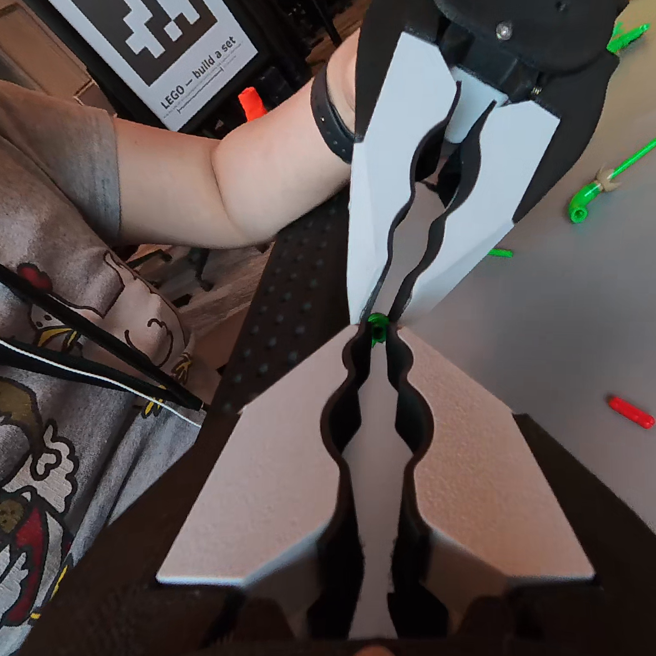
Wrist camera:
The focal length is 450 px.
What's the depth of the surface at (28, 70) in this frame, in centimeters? 547.6cm.
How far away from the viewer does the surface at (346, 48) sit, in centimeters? 25.5cm.
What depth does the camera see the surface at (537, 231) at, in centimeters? 23.6cm.
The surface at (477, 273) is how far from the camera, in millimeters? 243mm.
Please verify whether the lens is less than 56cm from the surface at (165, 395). Yes.
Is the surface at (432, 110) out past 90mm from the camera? Yes.
